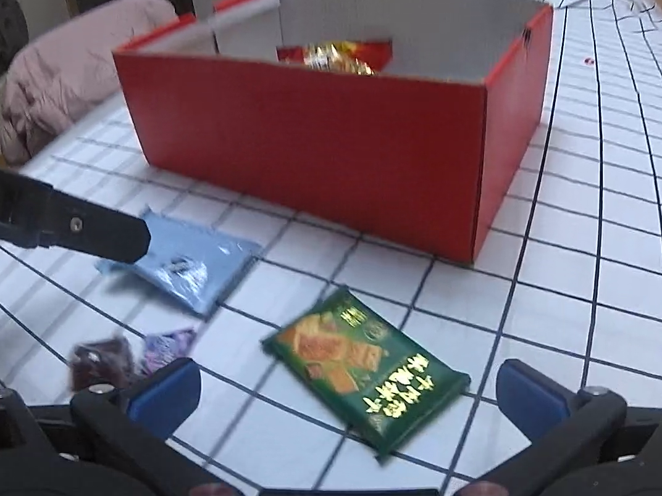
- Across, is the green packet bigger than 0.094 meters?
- no
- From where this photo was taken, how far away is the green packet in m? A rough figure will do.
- 0.19 meters
